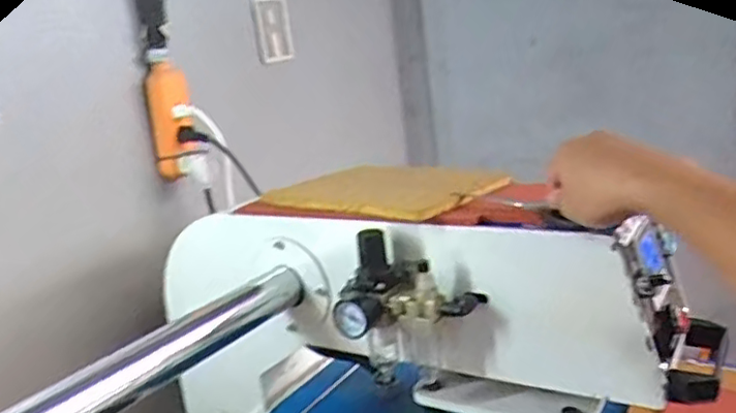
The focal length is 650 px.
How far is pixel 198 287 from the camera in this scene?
0.882m

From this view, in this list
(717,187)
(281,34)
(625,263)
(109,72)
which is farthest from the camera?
(281,34)

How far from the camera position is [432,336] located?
675mm

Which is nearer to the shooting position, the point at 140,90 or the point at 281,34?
the point at 140,90

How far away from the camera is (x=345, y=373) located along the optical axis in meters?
0.897

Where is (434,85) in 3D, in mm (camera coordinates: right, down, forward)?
(179, -326, 1746)

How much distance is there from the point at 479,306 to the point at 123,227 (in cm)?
65.6

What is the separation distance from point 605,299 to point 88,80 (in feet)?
2.618

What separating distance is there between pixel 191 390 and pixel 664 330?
2.157ft

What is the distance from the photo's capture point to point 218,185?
104.8 centimetres

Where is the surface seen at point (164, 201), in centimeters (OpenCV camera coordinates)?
(-33.4, -0.8, 106.8)

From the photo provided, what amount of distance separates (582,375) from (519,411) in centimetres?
8.0

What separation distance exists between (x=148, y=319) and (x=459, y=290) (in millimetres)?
642

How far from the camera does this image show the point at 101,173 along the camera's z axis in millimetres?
1034

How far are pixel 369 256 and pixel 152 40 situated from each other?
559 millimetres

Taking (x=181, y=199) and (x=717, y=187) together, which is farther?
(x=181, y=199)

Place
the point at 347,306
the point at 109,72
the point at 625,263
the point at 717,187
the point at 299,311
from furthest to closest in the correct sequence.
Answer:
the point at 109,72 > the point at 299,311 > the point at 347,306 > the point at 625,263 > the point at 717,187

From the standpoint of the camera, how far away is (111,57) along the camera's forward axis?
3.209 feet

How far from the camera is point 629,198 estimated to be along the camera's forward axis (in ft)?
1.567

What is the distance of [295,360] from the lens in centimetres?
97.2

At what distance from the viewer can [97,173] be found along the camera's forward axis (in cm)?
103.3

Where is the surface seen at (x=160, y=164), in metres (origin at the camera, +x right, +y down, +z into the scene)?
(-0.334, -0.068, 1.049)

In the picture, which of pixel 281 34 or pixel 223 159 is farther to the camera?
pixel 281 34
